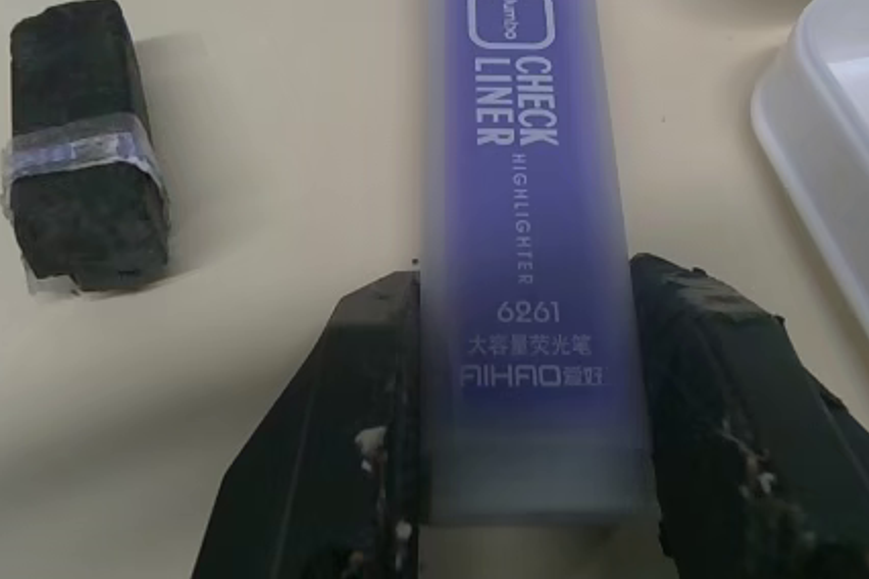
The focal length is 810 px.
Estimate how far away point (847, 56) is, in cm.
12.9
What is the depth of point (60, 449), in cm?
9.8
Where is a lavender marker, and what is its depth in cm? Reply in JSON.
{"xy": [535, 435], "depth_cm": 8.3}
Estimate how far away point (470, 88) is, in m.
0.10
